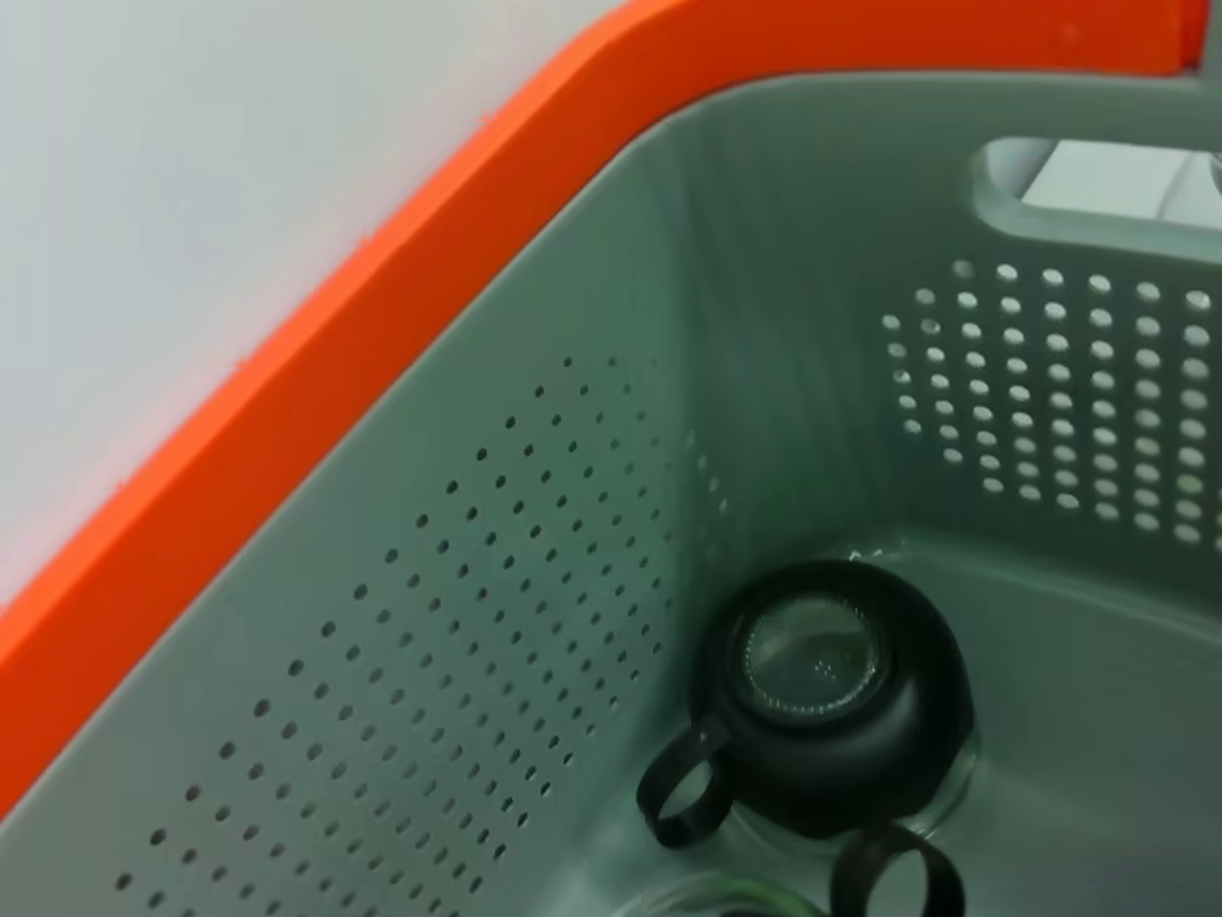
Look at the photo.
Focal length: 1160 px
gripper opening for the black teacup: 7.2 cm
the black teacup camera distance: 29.4 cm
